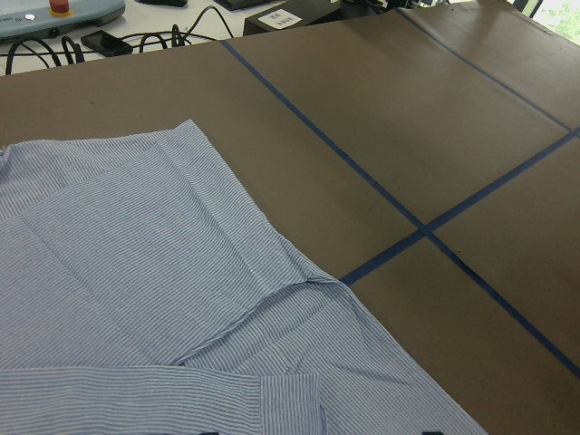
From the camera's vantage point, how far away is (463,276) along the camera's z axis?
0.410m

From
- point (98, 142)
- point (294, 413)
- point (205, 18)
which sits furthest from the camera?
point (205, 18)

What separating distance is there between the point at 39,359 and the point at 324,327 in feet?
0.664

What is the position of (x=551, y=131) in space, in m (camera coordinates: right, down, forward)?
(0.403, -0.136, 0.648)

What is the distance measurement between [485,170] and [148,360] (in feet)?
1.495

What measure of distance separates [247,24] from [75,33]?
29.6cm

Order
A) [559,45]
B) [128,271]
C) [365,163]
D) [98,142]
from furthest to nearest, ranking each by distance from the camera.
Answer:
[559,45], [365,163], [98,142], [128,271]

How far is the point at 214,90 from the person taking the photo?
525 millimetres

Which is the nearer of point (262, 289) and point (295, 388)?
point (295, 388)

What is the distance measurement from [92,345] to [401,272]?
26.6cm

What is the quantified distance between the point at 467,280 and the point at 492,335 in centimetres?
5.7

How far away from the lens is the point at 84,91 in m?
0.471

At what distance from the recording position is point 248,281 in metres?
0.342

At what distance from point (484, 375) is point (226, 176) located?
0.288 meters

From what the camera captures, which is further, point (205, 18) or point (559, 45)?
point (559, 45)

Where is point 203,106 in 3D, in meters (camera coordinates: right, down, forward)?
(-0.103, -0.134, 0.499)

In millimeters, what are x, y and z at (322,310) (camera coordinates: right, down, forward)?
(26, 75, 350)

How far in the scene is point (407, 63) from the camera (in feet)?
2.278

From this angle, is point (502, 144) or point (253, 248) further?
point (502, 144)

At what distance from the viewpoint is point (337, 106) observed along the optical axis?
1.847 feet

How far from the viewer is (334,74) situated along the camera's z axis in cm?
61.7

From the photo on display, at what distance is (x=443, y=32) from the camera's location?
82.0 cm

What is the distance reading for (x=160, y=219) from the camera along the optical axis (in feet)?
1.221
